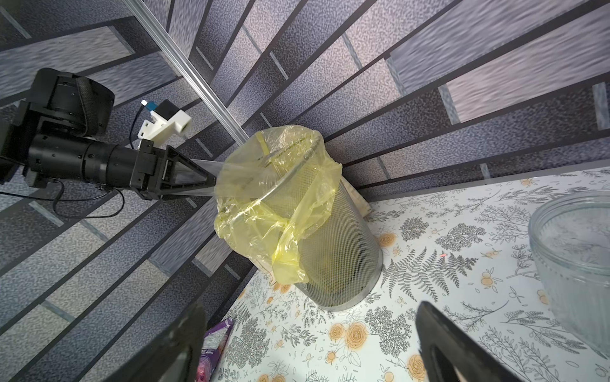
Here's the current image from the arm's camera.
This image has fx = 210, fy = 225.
How far should you strafe to line up with the jar located at (558, 244)? Give it in inches. Return JSON. Positive means left.
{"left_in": -8.2}
Please find the distance between the yellow bag located at (263, 226) and the gripper's fingertips. Give it in inches. Return JSON.
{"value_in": 8.3}
Tell me how far into the scene the jar located at (558, 244) sits, measured from the camera. Give it in inches. Return JSON.
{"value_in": 7.0}
